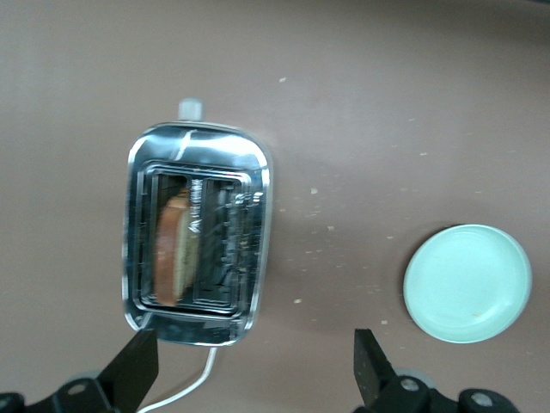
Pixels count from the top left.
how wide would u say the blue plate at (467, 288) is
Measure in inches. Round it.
approx. 8 in
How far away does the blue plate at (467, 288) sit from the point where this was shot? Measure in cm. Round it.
approx. 55 cm
